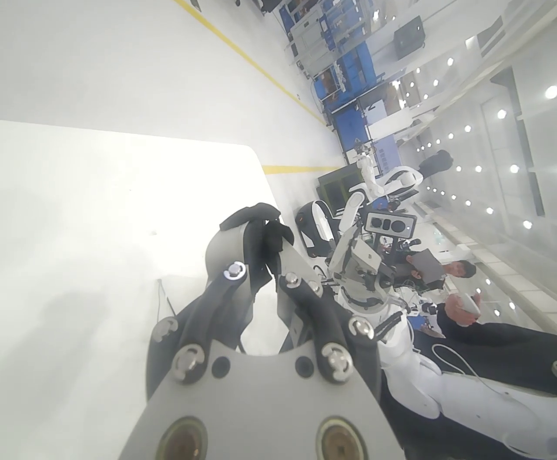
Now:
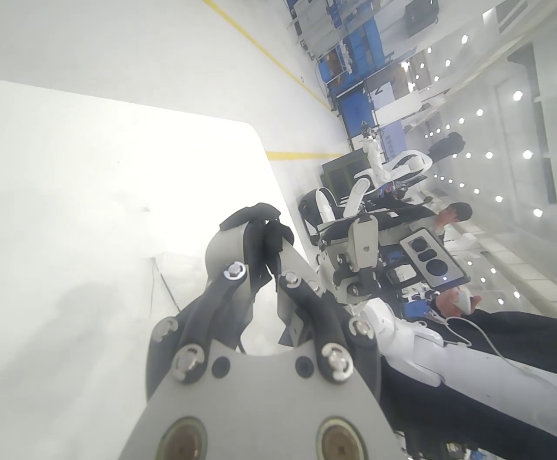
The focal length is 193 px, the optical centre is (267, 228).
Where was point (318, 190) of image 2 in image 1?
[314, 202]
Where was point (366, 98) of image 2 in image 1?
[359, 114]
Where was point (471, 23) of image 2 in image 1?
[456, 48]
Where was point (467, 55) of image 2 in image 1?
[453, 77]
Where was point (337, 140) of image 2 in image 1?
[332, 153]
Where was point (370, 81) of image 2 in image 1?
[363, 98]
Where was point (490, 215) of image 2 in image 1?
[482, 227]
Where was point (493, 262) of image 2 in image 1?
[487, 272]
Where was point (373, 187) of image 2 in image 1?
[367, 201]
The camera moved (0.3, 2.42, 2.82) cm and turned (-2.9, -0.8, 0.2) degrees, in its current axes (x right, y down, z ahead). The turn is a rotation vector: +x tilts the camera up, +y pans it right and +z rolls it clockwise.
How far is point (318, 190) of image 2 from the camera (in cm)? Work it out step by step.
Match in image 1: (314, 202)
Lens distortion: small
Without the rotation = (314, 202) rotated by (2.9, 0.8, -0.2) degrees = (317, 192)
Disparity in y = 192 − 190 = 2 px, too small to triangulate
Estimated depth ≈ 228.3 cm
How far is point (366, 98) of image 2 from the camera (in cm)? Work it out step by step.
Match in image 1: (359, 114)
Lens distortion: small
Without the rotation = (359, 114) rotated by (2.9, 0.8, -0.2) degrees = (365, 99)
Disparity in x = 365 − 366 = -1 px, too small to triangulate
Estimated depth ≈ 570.4 cm
